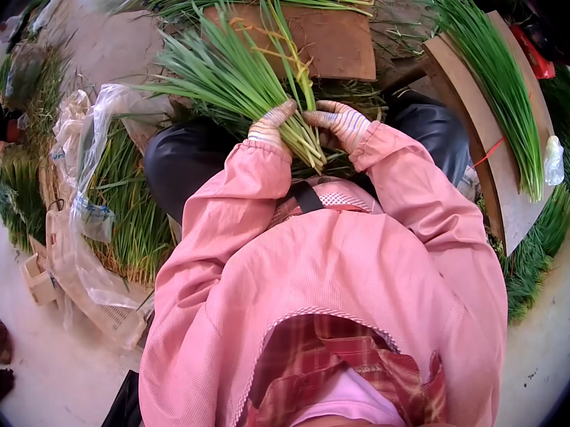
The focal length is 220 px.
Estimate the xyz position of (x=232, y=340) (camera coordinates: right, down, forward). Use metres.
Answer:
(-0.040, 0.099, 0.146)

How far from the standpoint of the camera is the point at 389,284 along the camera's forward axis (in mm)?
175

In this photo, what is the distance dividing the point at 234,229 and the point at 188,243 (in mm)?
65

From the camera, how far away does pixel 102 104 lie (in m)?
0.352

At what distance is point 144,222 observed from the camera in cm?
50.4

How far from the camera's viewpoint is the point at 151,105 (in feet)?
1.504

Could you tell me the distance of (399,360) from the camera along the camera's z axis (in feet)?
0.291

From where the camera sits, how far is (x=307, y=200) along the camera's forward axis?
0.330 metres

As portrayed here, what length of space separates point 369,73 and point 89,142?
2.497 feet

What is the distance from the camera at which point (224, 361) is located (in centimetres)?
13.5

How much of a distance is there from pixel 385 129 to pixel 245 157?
20.4 cm

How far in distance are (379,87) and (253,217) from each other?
641 millimetres

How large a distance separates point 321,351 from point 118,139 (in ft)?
2.164

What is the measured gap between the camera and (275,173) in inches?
11.95

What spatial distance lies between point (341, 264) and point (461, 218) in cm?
17.5

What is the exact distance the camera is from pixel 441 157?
0.935 feet

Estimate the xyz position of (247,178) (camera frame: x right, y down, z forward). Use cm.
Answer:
(-5.2, -4.9, 29.8)

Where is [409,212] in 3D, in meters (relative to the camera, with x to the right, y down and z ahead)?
(0.175, -0.002, 0.273)
